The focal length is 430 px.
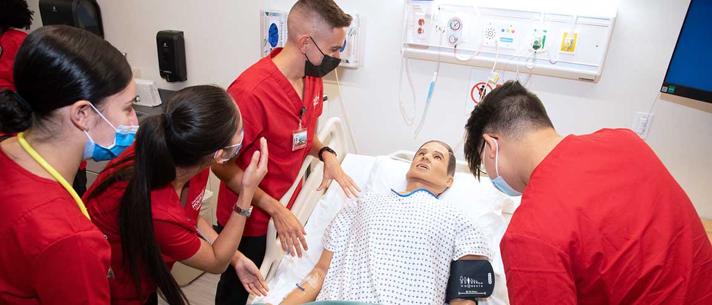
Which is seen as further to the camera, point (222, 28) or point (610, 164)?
point (222, 28)

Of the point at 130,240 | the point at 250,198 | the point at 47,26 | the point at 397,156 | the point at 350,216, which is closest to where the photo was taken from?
the point at 47,26

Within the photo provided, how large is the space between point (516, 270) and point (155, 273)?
0.94 metres

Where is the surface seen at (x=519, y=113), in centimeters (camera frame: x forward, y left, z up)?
(124, -48, 11)

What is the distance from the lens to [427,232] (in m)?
1.72

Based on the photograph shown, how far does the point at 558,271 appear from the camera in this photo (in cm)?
96

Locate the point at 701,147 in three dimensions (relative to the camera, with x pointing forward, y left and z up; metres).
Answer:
(2.15, -1.73, 0.02)

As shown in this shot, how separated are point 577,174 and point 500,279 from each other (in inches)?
35.3

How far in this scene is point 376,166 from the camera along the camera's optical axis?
2.32 metres

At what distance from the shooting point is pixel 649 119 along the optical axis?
216 cm

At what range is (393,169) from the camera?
2316mm

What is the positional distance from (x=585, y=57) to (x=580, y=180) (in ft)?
4.29

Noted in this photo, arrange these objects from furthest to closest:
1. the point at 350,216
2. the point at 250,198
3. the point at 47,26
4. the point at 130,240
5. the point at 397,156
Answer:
the point at 397,156 → the point at 350,216 → the point at 250,198 → the point at 130,240 → the point at 47,26

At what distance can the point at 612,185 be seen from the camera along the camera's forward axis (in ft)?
3.40

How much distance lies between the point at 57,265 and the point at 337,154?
1593 mm

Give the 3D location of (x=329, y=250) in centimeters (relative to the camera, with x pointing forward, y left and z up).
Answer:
(184, 11, -42)

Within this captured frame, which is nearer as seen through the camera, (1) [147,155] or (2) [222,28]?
(1) [147,155]

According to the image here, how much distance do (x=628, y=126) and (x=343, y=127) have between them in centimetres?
152

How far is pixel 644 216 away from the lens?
101 cm

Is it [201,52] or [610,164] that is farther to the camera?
[201,52]

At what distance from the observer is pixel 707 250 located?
1.08 metres

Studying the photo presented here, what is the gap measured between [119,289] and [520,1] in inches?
82.6

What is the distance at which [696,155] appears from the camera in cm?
217
